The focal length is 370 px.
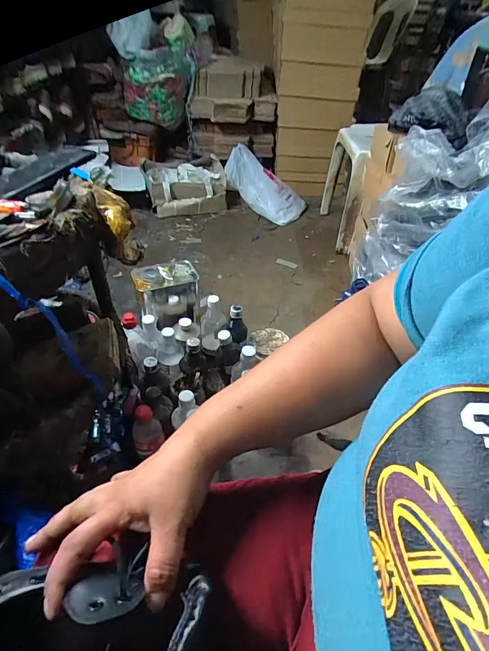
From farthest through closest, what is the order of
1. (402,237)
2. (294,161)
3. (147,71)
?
(294,161)
(147,71)
(402,237)

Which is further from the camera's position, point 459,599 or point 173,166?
point 173,166

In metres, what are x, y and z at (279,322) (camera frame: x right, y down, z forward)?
(0.110, -0.010, 1.170)

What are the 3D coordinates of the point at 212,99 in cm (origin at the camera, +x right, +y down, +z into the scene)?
(-13.8, -97.0, 159.7)

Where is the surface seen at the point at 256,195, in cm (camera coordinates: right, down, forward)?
(5.2, -57.4, 164.1)

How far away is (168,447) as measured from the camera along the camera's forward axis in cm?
30.1

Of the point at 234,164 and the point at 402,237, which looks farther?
the point at 234,164

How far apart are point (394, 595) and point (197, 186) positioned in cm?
166.3

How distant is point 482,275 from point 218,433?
0.689 ft

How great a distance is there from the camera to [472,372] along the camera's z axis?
0.155 metres

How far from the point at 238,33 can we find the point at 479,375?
2.625 m

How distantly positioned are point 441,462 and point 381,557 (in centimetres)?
4.9

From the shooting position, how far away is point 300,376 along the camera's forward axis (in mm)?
298

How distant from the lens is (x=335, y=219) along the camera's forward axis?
1.752 metres

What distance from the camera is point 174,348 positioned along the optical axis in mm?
891

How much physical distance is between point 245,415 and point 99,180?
150.3cm

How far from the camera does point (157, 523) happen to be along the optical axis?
0.887 ft

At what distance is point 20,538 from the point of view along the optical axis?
60.6 cm

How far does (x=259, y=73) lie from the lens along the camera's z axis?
1.558m

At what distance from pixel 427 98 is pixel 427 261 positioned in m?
0.842

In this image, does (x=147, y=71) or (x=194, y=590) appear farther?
(x=147, y=71)

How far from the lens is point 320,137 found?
1715mm

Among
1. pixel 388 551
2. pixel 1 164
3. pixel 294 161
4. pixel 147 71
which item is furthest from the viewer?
pixel 294 161
